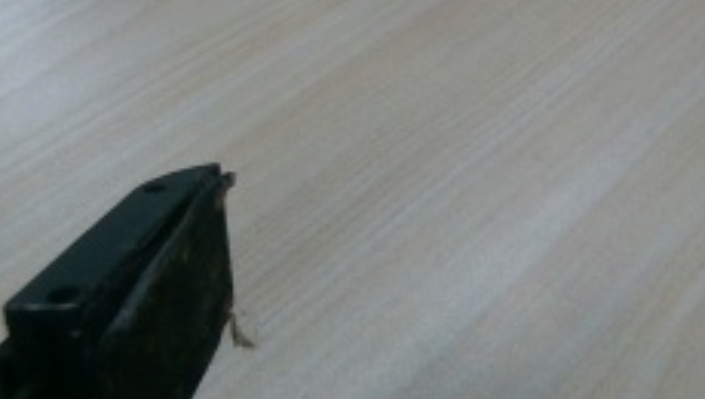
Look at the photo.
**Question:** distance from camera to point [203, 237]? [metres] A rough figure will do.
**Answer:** 0.09m, roughly.

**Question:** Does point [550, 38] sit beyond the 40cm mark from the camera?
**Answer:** no

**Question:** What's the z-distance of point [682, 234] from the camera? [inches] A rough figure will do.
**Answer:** Maybe 6in.

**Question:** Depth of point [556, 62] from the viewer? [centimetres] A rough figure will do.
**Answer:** Maybe 19cm.

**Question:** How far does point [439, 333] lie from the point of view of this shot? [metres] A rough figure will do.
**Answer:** Point [439, 333] sits about 0.15m away.

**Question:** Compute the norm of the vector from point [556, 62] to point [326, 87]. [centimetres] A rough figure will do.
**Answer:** Roughly 7cm.

